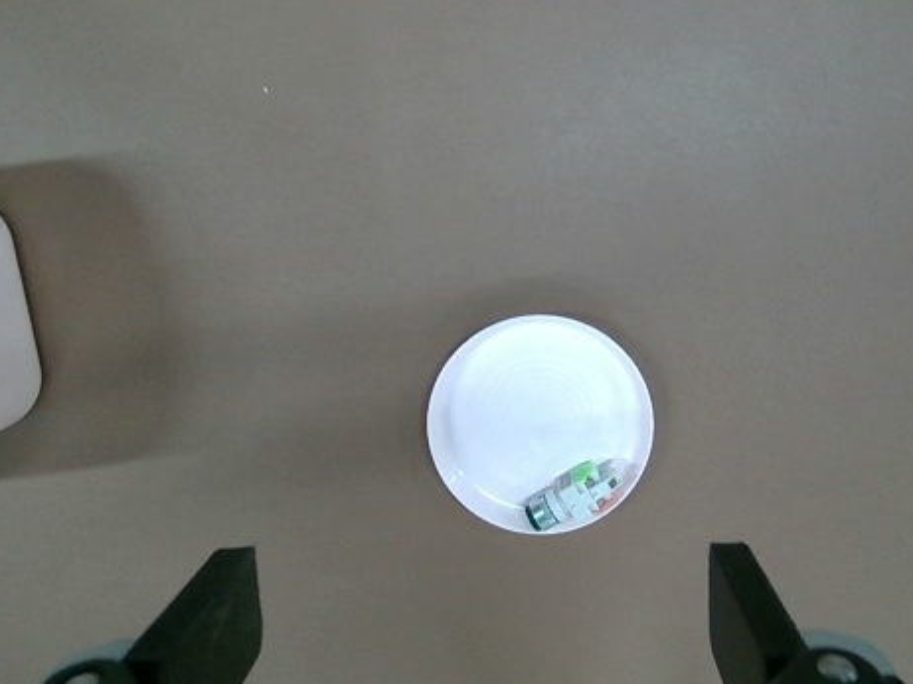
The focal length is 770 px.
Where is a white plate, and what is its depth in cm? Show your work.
Position in the image: (540, 396)
Edges: (427, 424), (653, 424)
Size in the image = 653 − 427 = 226 px
True size ≈ 18.5 cm
Distance = focal length × true size ÷ size in the image = 770 × 18.5 ÷ 226 = 63.0 cm
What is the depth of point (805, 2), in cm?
59.8
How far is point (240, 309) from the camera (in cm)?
63.1
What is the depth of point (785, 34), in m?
0.60
